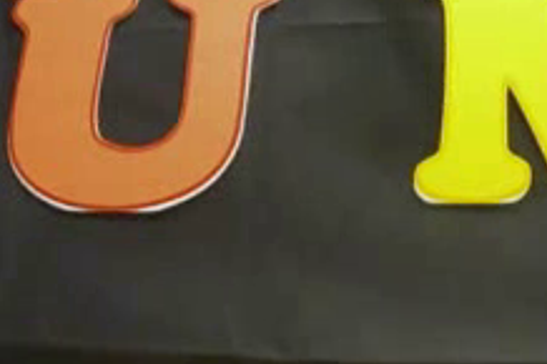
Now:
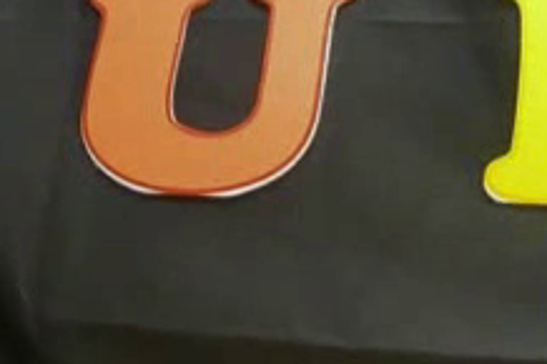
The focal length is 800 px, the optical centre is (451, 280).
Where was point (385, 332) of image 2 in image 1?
[320, 341]
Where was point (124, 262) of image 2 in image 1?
[55, 282]
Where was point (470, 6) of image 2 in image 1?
[393, 4]
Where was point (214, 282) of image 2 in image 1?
[146, 297]
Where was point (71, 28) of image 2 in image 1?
out of view
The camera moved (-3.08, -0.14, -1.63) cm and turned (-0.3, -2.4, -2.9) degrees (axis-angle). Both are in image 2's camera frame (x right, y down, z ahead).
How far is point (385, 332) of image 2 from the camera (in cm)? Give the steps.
Same point in image 1: (320, 341)
Lens distortion: too large to triangulate
Depth ≈ 73.7 cm
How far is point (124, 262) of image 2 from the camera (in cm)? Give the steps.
Same point in image 1: (55, 282)
Lens distortion: too large to triangulate
Depth ≈ 74.3 cm
